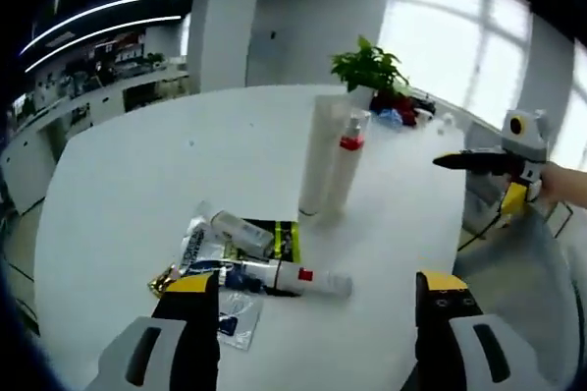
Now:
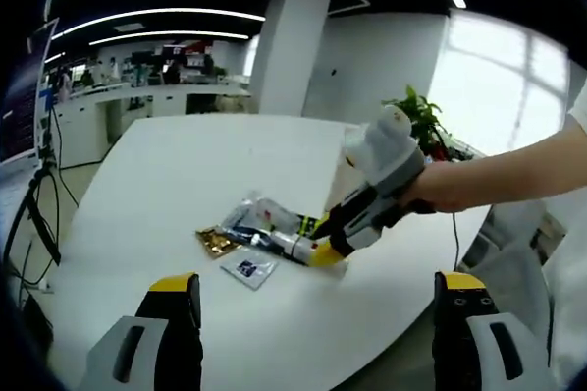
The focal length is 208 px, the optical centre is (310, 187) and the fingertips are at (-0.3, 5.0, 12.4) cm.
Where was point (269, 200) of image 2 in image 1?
[226, 216]
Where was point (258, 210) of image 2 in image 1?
[215, 231]
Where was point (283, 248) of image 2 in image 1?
[261, 280]
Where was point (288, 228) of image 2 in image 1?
[259, 252]
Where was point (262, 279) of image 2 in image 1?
[250, 333]
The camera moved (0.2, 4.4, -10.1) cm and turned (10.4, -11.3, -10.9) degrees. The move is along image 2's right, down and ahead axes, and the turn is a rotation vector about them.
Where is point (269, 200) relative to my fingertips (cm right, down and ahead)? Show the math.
In image 1: (226, 216)
Lens distortion: small
Corrected for the turn = (226, 216) rotated by (-10.4, 11.3, 10.9) degrees = (261, 240)
Disparity in y = 240 - 200 = 40 px
Pixels from centre = 240 - 187 = 53 px
Depth = (focal length * move down - pixels from centre * move ahead) / disparity = (208 * 4.4 - 53 * (-10.1)) / 40 = (915.2 - (-535.3)) / 40 = 1450.5 / 40 = 36.3 cm
Right of the camera ~ -7.3 cm
Down from the camera ~ 2.4 cm
From the fingertips = (right, down, depth) - fingertips = (-7.3, 2.4, 36.3) - (-0.3, 5.0, 12.4) = (-7.0, -2.6, 23.9) cm
Is that point where the fingertips would close? no
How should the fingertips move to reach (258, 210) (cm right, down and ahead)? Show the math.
In image 1: (215, 231)
Lens distortion: small
Corrected for the turn = (215, 231) rotated by (-10.4, 11.3, 10.9) degrees = (248, 253)
Disparity in y = 253 - 210 = 43 px
Pixels from centre = 253 - 187 = 66 px
Depth = (focal length * move down - pixels from centre * move ahead) / disparity = (208 * 4.4 - 66 * (-10.1)) / 43 = (915.2 - (-666.6)) / 43 = 1581.8 / 43 = 36.8 cm
Right of the camera ~ -9.4 cm
Down from the camera ~ 4.3 cm
From the fingertips = (right, down, depth) - fingertips = (-9.4, 4.3, 36.8) - (-0.3, 5.0, 12.4) = (-9.1, -0.7, 24.4) cm
Is that point where the fingertips would close? no
